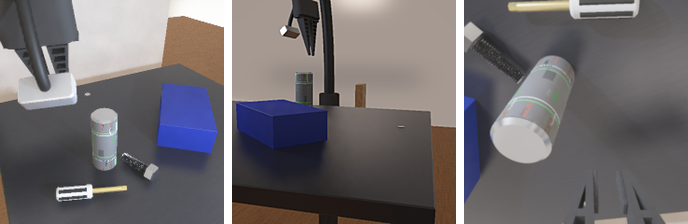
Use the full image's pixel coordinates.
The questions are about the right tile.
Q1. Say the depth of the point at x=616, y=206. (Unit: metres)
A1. That's 0.455 m.

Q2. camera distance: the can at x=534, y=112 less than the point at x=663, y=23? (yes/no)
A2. yes

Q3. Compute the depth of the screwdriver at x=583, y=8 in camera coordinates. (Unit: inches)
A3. The camera is 8.0 in from the screwdriver at x=583, y=8.

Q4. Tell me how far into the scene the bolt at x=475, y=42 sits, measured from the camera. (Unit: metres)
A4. Estimated at 0.247 m.

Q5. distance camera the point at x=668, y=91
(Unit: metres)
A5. Roughly 0.272 m.

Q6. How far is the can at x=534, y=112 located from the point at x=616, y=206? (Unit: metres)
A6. Around 0.371 m, point to point.

